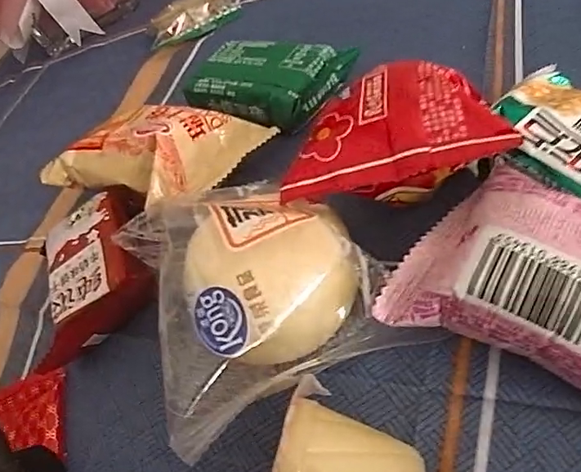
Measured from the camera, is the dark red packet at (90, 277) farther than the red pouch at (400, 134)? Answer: yes
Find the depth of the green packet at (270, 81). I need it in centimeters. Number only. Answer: 22.6
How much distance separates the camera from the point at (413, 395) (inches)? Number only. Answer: 5.5
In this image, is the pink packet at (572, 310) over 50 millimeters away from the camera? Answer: yes
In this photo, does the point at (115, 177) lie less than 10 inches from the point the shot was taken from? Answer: yes
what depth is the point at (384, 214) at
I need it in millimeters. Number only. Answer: 185
